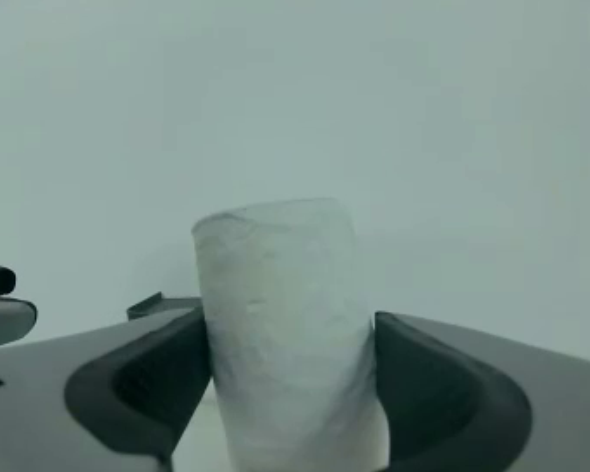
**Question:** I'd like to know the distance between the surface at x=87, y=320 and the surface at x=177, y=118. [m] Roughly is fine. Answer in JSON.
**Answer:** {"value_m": 0.33}

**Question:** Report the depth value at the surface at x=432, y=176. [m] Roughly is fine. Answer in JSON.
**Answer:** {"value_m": 0.34}

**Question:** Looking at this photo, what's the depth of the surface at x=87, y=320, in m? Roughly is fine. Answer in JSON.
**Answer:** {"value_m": 0.34}

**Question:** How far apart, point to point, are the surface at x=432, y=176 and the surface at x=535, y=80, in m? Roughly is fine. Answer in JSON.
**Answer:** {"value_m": 0.34}

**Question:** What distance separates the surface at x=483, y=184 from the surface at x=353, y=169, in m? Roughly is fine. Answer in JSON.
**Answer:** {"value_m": 0.21}

